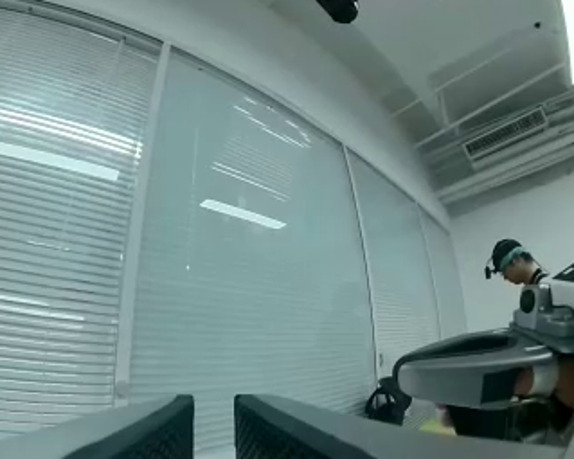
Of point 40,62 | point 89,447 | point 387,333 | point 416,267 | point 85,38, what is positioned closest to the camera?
point 89,447

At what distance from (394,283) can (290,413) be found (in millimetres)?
1618

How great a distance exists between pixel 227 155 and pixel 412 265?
149.1cm

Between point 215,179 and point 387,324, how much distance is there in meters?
1.104

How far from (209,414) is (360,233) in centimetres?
111.5

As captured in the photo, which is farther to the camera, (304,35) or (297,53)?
(304,35)

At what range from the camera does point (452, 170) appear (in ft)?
10.294

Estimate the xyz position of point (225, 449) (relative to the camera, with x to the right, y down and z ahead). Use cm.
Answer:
(-12.7, 57.0, 56.1)

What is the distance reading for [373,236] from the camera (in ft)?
4.995

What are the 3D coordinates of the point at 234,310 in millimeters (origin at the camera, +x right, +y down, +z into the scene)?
(-140, 227, 731)

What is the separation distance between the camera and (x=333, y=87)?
76.41 inches

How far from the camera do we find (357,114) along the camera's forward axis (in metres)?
2.066

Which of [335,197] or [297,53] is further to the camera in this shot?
[297,53]

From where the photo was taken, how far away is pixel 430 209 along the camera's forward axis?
2.676 m

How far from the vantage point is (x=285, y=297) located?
0.890 m

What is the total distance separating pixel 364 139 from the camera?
6.437 ft

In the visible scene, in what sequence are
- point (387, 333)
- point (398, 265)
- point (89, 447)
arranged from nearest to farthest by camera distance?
point (89, 447)
point (387, 333)
point (398, 265)

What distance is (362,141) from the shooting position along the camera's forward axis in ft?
6.304

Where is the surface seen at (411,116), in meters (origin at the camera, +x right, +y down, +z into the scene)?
(1.304, -1.161, 2.789)

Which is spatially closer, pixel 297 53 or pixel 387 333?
pixel 387 333

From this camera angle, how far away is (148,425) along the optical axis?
0.060 m

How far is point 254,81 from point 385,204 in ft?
3.618

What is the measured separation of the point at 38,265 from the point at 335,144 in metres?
1.526
